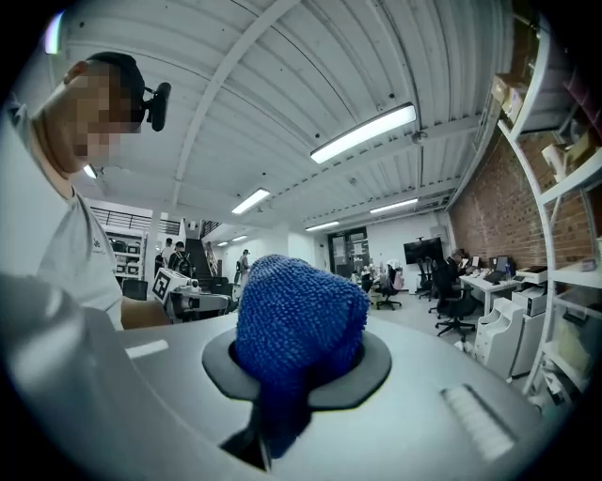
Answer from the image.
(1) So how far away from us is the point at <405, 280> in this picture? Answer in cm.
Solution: approximately 403.8cm
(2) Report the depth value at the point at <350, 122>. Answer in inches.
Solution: approximately 56.0in
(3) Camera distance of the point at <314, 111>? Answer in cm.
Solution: approximately 129.1cm
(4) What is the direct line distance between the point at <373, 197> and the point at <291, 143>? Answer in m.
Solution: approximately 2.748m
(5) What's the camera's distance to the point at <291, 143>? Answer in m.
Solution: approximately 1.760m
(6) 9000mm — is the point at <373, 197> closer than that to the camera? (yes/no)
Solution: yes
